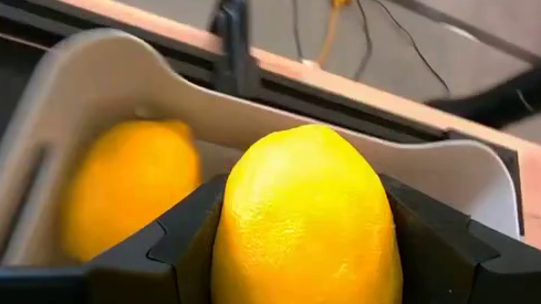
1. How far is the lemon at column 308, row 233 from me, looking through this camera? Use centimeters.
7.6 cm
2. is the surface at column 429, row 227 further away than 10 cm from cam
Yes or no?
no
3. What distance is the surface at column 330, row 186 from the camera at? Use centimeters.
8.1 cm
